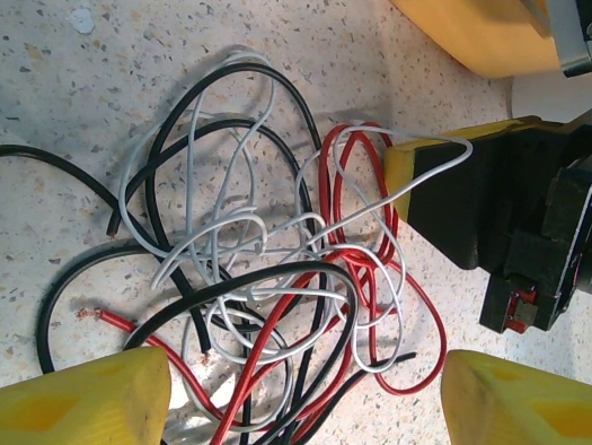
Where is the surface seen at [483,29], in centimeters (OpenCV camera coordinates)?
(9.2, -9.5, 21.1)

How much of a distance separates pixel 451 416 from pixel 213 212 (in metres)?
0.110

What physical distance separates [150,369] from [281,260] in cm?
10.9

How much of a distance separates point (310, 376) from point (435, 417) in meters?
0.112

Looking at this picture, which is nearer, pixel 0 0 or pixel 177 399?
pixel 0 0

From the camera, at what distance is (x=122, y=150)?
147 millimetres

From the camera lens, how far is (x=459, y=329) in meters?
0.281

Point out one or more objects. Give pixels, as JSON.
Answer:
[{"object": "cables", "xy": [265, 269]}]

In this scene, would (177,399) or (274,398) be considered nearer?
(177,399)

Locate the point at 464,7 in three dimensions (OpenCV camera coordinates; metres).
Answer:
(0.078, -0.099, 0.199)

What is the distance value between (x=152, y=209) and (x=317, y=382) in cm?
10.1

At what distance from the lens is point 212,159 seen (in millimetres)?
168

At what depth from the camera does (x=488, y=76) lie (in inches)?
10.48

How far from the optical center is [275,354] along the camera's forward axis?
172 millimetres

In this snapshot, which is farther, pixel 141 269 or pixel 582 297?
pixel 582 297

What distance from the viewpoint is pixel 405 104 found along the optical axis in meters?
0.238

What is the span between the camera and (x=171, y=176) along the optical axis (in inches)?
6.22

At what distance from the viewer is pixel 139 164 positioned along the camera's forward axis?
151mm
